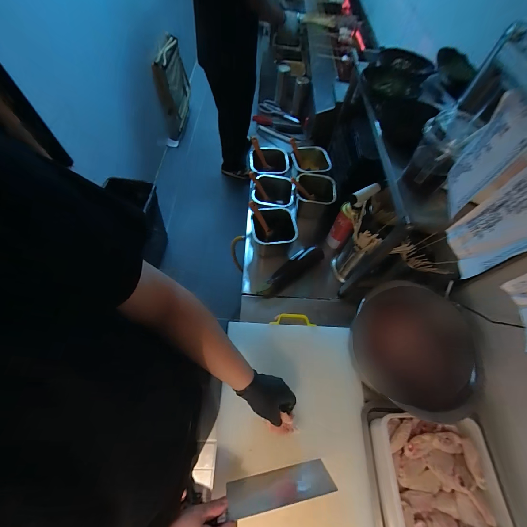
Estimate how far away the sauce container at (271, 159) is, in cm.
90.2
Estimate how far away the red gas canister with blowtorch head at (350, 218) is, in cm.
75.8
